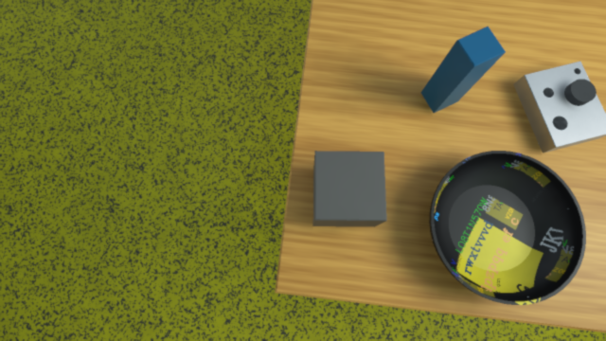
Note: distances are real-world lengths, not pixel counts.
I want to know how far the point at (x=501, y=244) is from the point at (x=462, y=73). about 169mm
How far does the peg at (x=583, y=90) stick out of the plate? about 10mm
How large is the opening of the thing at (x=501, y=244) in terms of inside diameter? about 132mm
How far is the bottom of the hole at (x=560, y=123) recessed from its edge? about 14mm
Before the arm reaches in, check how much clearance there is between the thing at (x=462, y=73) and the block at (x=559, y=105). about 65mm
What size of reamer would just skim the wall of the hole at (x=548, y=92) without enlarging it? about 11mm
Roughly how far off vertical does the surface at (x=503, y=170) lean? about 48 degrees
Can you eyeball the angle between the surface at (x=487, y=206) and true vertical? about 90 degrees
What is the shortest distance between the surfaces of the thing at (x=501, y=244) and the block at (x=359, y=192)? about 44mm
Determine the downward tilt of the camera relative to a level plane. about 77 degrees
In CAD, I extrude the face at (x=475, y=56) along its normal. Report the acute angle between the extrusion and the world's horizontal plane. about 89 degrees
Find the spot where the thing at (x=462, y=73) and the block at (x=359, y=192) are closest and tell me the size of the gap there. about 90mm
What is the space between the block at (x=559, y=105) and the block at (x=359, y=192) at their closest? about 175mm
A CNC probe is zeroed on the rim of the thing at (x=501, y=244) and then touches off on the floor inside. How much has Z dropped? about 31mm
